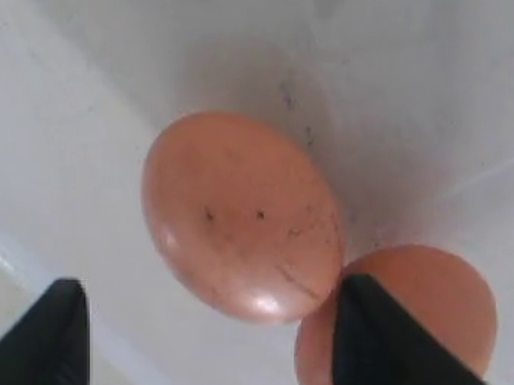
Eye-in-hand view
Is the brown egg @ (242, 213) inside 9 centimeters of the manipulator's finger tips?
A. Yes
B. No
A
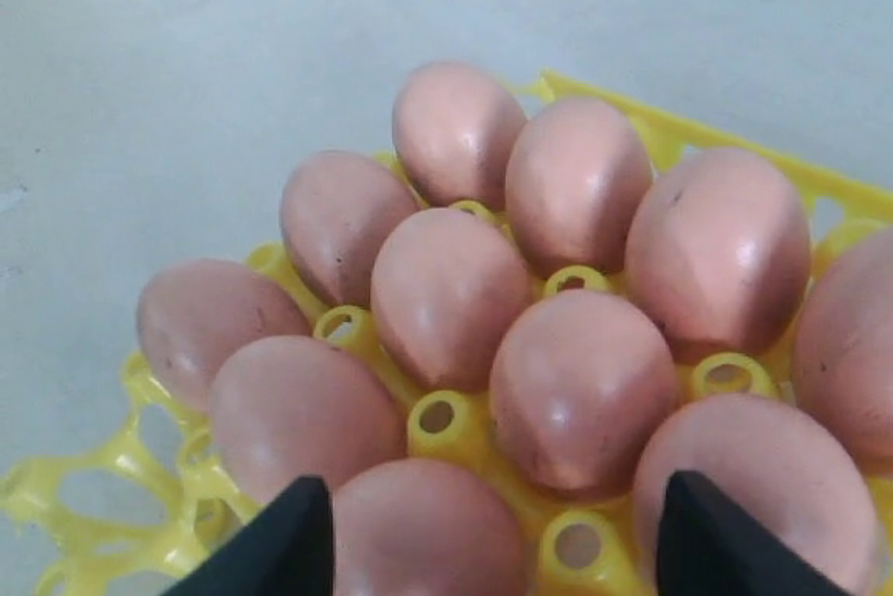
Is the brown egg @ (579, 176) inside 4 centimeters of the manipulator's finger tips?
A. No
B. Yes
A
